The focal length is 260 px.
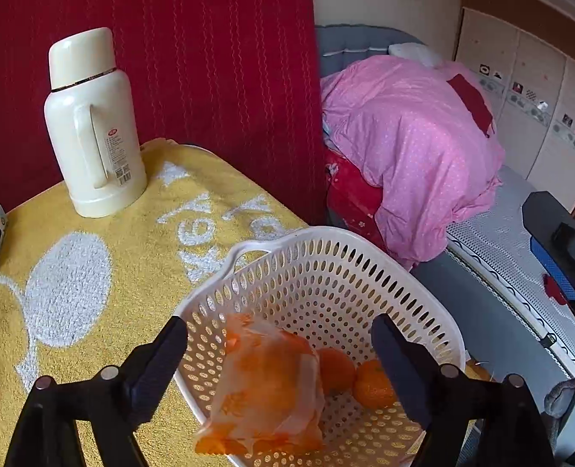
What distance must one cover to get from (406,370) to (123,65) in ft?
2.98

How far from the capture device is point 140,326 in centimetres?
19.6

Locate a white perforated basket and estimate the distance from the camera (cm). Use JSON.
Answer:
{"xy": [422, 306], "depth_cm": 17.2}

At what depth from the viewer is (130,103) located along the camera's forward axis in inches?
10.38

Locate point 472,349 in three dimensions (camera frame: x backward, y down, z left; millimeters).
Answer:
(-852, 488, -816)

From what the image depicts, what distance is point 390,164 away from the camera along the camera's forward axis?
0.96 metres

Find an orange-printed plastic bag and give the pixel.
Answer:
[268,387]

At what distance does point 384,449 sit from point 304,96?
1.13 metres

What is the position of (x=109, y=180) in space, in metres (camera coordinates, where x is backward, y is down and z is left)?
(-0.269, -0.069, 0.220)

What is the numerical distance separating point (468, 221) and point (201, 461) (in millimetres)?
1191

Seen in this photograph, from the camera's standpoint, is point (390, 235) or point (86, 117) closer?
point (86, 117)

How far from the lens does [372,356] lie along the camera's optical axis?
200 mm

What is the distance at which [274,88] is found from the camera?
0.90 m

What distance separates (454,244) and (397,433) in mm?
940

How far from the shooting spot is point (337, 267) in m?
0.22

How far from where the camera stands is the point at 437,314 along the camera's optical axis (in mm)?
163

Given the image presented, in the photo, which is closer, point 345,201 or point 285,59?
point 285,59

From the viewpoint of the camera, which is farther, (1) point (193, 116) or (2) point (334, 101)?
(2) point (334, 101)

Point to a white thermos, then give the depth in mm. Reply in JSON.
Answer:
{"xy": [88, 123], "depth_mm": 189}

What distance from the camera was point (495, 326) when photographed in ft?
2.46
